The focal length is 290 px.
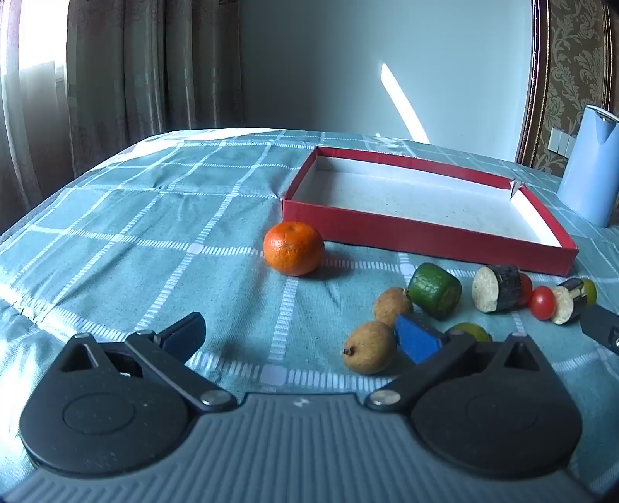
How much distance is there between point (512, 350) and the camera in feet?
0.228

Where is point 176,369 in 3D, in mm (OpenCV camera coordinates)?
(-36, 36, 72)

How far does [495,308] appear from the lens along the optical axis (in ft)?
0.560

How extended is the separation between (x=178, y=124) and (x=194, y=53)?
336 mm

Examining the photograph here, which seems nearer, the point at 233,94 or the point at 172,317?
the point at 172,317

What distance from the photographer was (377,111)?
1048 millimetres

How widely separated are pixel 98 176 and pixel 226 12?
1.064 m

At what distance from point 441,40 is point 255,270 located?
44.52 inches

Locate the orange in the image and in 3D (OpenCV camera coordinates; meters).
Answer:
(293, 249), at (-0.006, 0.003, 0.199)

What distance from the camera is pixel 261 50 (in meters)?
1.057

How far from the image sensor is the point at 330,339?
16.6 cm

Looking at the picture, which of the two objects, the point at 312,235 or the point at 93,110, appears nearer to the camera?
the point at 312,235

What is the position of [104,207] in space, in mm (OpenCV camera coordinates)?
(-242, -46, 293)

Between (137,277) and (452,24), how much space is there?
4.029 feet

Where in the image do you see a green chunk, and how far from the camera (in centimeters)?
(435,290), 17.2 centimeters

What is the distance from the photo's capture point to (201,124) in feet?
3.599

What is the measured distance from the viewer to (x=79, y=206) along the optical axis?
0.978 ft

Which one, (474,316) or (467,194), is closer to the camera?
(474,316)

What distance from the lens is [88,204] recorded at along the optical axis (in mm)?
302

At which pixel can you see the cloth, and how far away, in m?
[155, 239], 0.245 m
